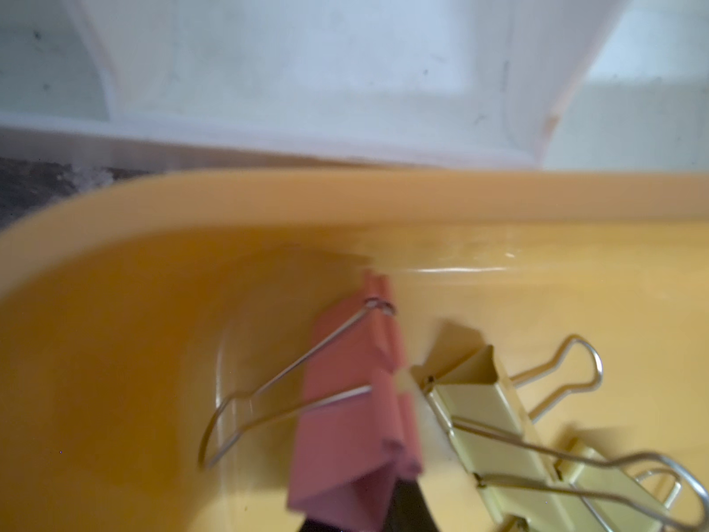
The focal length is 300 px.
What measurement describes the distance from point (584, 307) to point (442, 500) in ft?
0.260

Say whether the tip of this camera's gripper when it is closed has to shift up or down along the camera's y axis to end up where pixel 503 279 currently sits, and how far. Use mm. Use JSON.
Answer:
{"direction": "up", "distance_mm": 46}

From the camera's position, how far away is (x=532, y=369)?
9.8 centimetres

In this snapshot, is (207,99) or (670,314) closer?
(207,99)

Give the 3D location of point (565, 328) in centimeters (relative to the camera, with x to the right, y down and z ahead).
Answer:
(7.1, 2.0, 9.6)

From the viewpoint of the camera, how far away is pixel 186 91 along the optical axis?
0.212 ft

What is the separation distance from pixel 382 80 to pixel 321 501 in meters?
0.081

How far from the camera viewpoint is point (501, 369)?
90 mm

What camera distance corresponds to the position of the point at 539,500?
0.091 meters

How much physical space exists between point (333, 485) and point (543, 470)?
0.241 ft

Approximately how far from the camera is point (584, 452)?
0.099 meters

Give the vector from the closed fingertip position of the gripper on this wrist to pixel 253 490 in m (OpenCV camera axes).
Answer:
(-0.037, 0.018, 0.003)

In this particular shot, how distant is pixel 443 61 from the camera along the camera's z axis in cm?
6.4

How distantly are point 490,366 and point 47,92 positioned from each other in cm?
13.7

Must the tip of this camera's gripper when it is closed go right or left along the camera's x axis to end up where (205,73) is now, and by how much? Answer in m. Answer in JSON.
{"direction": "left", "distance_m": 0.036}

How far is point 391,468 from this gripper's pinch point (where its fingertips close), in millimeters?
39

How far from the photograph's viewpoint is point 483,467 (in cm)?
9.7

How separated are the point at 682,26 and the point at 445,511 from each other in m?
0.165

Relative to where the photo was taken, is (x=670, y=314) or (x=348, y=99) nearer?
(x=348, y=99)

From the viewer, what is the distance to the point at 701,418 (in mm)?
101

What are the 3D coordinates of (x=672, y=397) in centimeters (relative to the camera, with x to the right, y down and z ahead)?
(11.3, 4.4, 10.0)

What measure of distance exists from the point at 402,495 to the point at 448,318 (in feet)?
0.159

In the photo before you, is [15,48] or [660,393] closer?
[15,48]

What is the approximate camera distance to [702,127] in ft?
0.294

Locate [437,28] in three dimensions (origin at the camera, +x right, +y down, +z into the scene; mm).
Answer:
(18, -48, 63)
